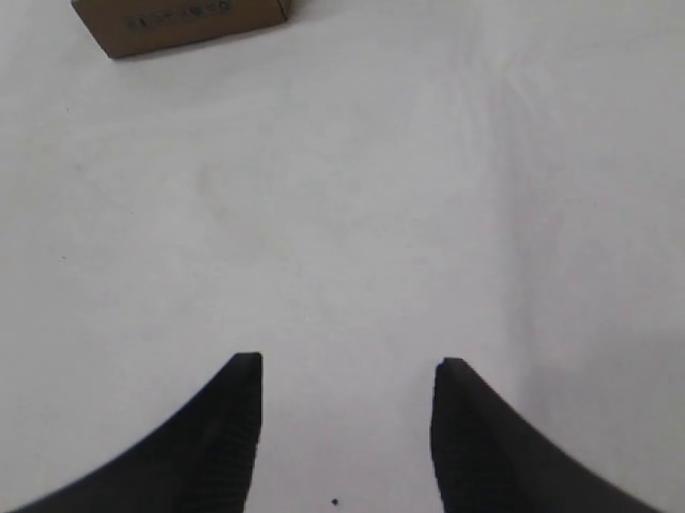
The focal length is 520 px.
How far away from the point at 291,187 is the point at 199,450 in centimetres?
19.1

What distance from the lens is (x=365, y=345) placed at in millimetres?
198

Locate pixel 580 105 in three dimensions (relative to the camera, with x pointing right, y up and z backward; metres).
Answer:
(0.106, 0.059, -0.240)

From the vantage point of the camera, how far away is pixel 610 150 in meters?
0.222

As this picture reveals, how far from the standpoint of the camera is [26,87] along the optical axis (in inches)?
14.72

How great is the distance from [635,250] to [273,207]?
0.509 feet

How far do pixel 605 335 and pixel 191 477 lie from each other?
15.3 cm

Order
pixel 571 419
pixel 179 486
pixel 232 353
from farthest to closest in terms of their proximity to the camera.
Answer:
1. pixel 232 353
2. pixel 571 419
3. pixel 179 486

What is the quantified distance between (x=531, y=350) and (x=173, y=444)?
137 mm

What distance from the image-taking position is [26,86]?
14.76 inches

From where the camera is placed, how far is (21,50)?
0.411m

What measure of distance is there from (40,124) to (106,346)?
19.0cm

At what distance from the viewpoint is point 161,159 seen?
0.969 ft

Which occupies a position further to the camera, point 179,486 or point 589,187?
point 589,187

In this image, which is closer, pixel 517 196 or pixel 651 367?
pixel 651 367

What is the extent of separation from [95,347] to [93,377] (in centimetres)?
1.4

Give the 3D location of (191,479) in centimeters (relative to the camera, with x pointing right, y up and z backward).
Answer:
(-2.1, -3.3, -7.0)

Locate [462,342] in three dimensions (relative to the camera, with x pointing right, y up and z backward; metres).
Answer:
(0.042, -0.039, -0.189)

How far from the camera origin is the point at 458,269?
0.207m

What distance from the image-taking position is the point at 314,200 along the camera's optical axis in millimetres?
250

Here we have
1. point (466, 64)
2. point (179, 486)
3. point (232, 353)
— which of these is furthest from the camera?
point (466, 64)

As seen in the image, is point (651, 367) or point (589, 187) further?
point (589, 187)

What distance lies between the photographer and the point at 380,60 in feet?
0.996
